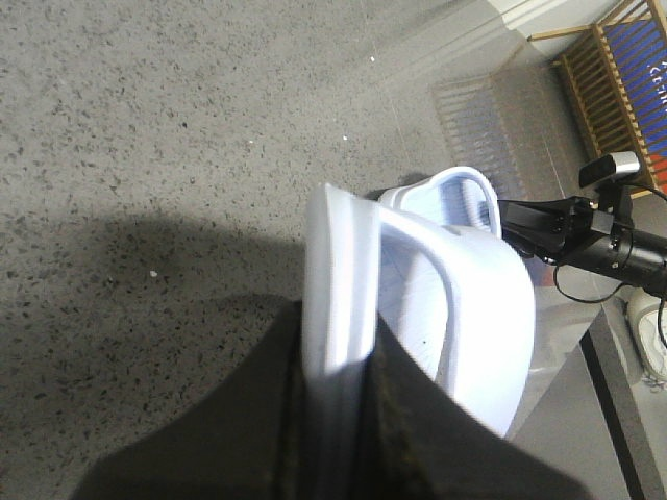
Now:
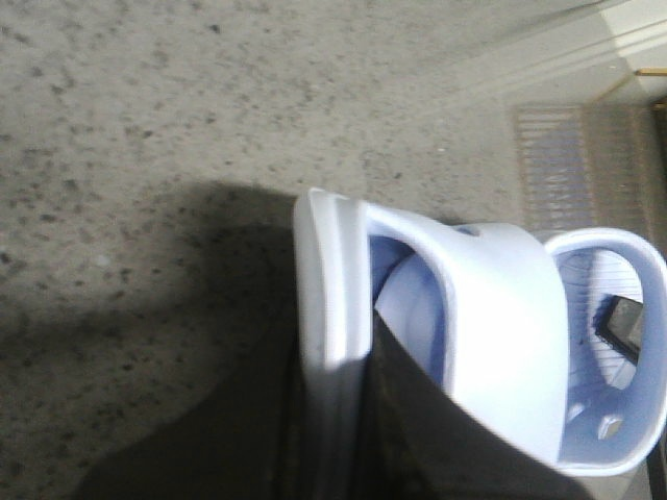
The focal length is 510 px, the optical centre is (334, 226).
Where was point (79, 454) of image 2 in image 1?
[167, 372]
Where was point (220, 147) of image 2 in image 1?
[200, 197]
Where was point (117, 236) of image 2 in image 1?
[158, 259]
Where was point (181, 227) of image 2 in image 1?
[190, 248]
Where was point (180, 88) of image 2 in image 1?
[171, 168]
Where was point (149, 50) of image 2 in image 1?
[150, 151]
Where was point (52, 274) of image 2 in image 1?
[134, 284]
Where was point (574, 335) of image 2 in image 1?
hidden
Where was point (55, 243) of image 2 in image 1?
[131, 268]
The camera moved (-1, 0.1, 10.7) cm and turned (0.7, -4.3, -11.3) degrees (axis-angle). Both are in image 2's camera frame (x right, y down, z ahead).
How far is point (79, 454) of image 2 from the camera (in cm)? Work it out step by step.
In image 1: (167, 372)
Lens distortion: small
Corrected for the turn = (167, 372) rotated by (-0.7, 4.3, 11.3) degrees = (183, 344)
Disparity in y = 344 - 454 = -110 px
Pixels from centre = 344 - 226 = 118 px
Depth = (focal length * move down - pixels from centre * move ahead) / disparity = (510 * 0.1 - 118 * 10.7) / (-110) = (51 - 1262.6) / (-110) = -1211.6 / (-110) = 11.0 cm
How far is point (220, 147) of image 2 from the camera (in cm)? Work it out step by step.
In image 1: (200, 197)
Lens distortion: small
Corrected for the turn = (200, 197) rotated by (-0.7, 4.3, 11.3) degrees = (248, 182)
Disparity in y = 182 - 147 = 35 px
Pixels from centre = 182 - 226 = -44 px
Depth = (focal length * move down - pixels from centre * move ahead) / disparity = (510 * 0.1 - (-44) * 10.7) / 35 = (51 - (-470.8)) / 35 = 521.8 / 35 = 14.9 cm
